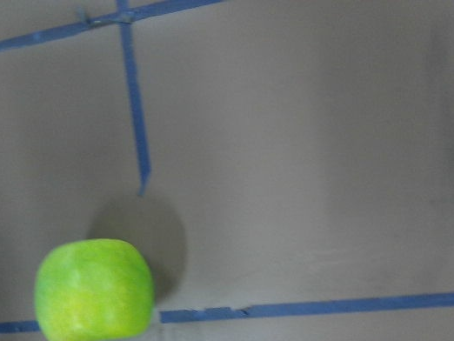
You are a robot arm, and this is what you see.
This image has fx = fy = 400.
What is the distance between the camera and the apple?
26.5 cm

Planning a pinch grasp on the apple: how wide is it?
8.0 cm

